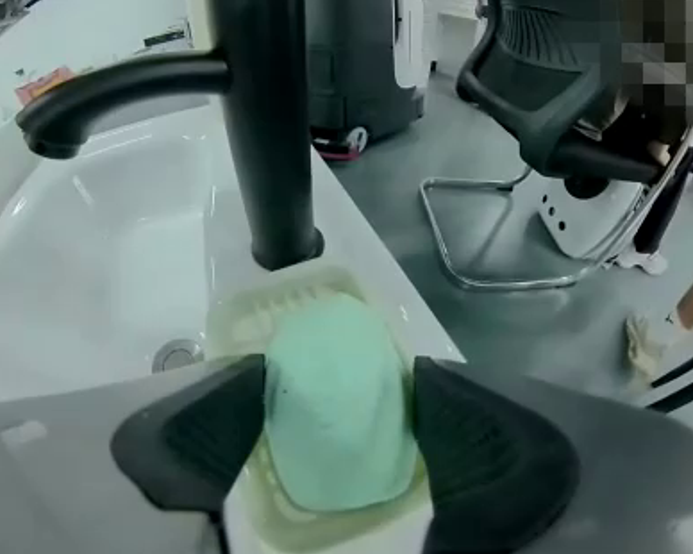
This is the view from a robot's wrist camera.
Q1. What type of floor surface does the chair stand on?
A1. The chair stands on a smooth grey floor.

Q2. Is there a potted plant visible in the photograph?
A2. No, none is visible.

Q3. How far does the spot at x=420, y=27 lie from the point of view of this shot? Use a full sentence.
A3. In camera coordinates, the spot at x=420, y=27 has a depth of 0.858 m.

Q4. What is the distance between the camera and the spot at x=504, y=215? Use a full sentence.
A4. The distance between the lens and the spot at x=504, y=215 is 0.928 m.

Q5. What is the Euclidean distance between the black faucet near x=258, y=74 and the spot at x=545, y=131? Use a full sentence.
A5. The straight-line distance between the black faucet near x=258, y=74 and the spot at x=545, y=131 is 0.564 m.

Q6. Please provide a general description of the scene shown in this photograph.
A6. A gripper with two dark fingers is positioned around a pale green, rounded object resting in a ridged, light-coloured dish. The dish sits on the rim of a white basin beside a black tap. A dark chair with a tubular metal frame stands on the grey floor in the background.

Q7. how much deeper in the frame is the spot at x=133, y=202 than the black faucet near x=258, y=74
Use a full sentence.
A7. The additional distance from the camera to the spot at x=133, y=202, beyond the black faucet near x=258, y=74, is 0.237 m.

